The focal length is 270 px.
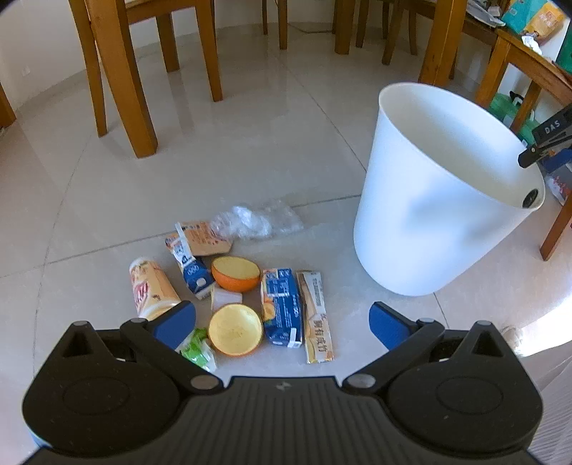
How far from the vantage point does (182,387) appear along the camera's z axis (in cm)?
5.9

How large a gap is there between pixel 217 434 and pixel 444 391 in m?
0.054

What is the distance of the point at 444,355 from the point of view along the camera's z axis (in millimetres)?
80

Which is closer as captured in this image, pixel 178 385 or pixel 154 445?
pixel 154 445

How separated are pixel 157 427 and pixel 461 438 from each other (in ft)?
0.209

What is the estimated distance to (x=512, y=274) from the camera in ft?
1.361

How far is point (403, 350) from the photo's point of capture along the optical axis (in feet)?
0.239

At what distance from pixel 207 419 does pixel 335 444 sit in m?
0.027

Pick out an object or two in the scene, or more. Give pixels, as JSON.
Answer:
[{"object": "white bin", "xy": [443, 200]}, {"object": "green wrapper", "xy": [198, 352]}, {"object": "blue packet", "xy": [282, 297]}, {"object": "tipped yellow cup", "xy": [154, 286]}, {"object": "clear plastic bag", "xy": [257, 222]}, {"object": "beige wrapper", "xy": [316, 317]}]

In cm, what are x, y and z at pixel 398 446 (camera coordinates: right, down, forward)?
(2.2, 3.9, 3.7)

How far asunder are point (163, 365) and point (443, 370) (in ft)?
0.259

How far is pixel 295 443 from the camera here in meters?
0.041

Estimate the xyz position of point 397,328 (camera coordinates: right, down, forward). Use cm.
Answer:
(4.9, 3.7, 10.4)

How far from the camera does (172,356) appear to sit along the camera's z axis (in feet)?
0.231

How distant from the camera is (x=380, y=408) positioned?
4.9cm

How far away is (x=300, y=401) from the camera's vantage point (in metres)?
0.053
